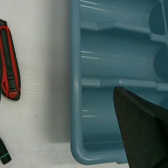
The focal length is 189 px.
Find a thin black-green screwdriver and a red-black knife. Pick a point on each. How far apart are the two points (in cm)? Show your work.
Thin black-green screwdriver: at (0, 146), depth ≈ 31.7 cm
Red-black knife: at (8, 65), depth ≈ 34.5 cm
Gap across the image ≈ 13.7 cm
Depth gap = 34.5 − 31.7 = 2.8 cm
Total distance = √(gap across the image² + depth gap²) = √(13.7² + 2.8²) = 14.0 cm
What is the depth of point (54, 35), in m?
0.413
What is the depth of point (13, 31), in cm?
38.4
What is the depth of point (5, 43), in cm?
35.3
